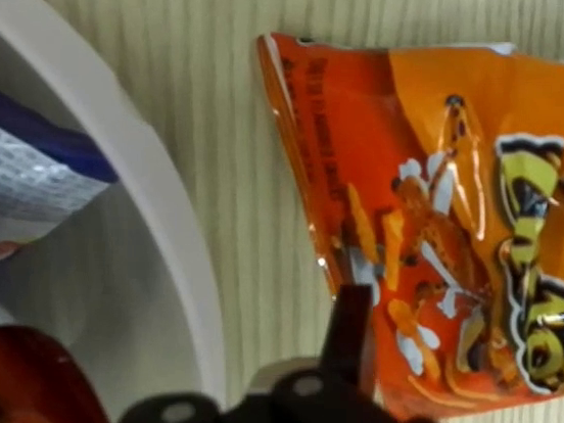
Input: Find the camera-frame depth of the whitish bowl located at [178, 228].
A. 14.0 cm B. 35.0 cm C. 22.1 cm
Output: A.
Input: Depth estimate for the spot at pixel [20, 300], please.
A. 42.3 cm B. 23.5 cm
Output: B.
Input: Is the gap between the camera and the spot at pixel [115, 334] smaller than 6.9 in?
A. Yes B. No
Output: B.
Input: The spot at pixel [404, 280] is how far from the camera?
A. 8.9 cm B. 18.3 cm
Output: B.
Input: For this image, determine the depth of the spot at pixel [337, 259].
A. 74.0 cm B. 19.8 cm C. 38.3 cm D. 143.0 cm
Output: B.
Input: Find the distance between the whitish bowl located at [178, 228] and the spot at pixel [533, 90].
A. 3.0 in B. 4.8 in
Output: A.
